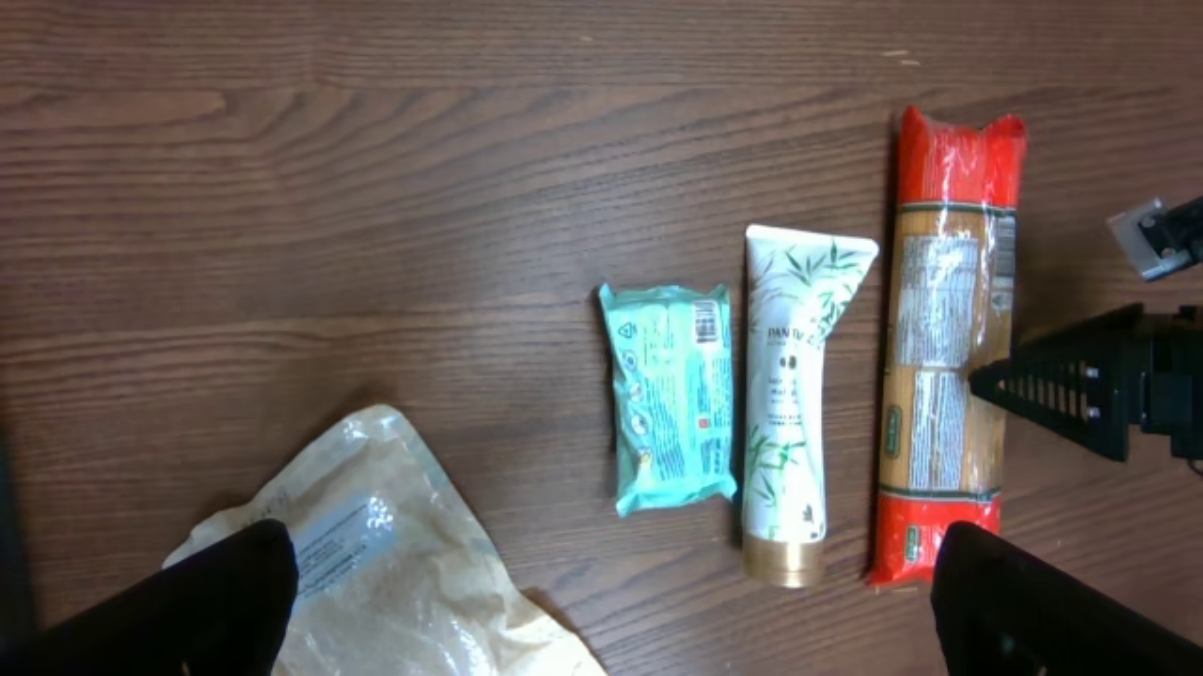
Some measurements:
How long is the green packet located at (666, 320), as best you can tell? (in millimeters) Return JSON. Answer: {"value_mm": 124}
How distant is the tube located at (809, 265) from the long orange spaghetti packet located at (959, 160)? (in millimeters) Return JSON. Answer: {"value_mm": 117}
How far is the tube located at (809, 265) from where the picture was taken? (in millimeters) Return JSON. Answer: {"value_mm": 359}
